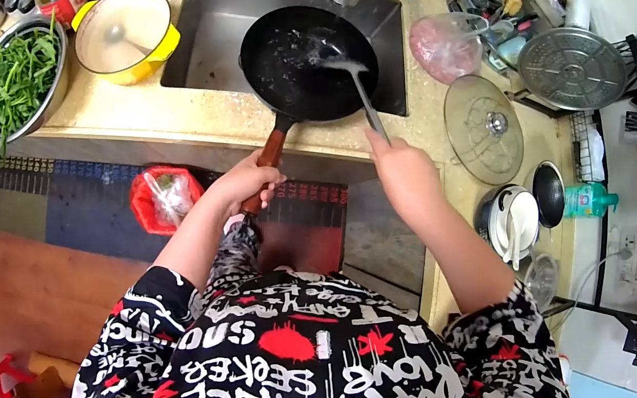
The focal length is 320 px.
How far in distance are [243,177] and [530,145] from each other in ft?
2.75

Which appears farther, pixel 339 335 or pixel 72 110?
pixel 72 110

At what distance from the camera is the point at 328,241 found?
1.57 metres

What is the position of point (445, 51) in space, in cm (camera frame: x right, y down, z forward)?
(32.2, -36.7, 68.7)

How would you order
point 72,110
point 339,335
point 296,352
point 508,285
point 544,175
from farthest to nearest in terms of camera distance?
point 544,175 > point 72,110 > point 508,285 > point 339,335 > point 296,352

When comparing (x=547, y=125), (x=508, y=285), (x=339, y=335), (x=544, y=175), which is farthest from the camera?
(x=547, y=125)

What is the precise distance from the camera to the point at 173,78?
2.476ft

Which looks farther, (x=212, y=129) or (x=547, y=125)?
(x=547, y=125)

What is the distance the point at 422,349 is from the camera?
0.28 m

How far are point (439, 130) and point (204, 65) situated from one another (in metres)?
0.67

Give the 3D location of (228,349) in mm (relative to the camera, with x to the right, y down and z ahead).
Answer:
(-79, 136, 252)

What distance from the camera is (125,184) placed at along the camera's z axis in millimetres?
1272

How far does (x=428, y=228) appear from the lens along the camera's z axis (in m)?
0.38

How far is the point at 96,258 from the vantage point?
1278 mm

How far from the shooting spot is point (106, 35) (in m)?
0.50

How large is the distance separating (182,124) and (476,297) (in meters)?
0.59

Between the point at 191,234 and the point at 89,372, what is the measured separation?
229mm

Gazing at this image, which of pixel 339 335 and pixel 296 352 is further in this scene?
pixel 339 335

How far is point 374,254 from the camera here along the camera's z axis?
3.811 feet

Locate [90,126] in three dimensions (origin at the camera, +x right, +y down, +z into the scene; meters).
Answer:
(-0.481, -0.151, 0.528)

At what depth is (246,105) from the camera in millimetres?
611

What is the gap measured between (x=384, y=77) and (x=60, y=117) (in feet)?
2.74

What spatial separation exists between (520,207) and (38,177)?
2.01m
